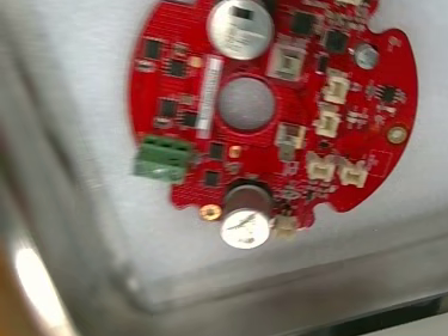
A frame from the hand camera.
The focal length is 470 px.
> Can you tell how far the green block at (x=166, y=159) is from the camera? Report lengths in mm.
About 148 mm from the camera.
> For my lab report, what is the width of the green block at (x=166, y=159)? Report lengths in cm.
I'd say 1.6 cm.
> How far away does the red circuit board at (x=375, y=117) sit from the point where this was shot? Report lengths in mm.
149 mm, roughly.
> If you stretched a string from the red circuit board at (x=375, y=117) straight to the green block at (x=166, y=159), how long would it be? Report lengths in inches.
It comes to 2.7 in.
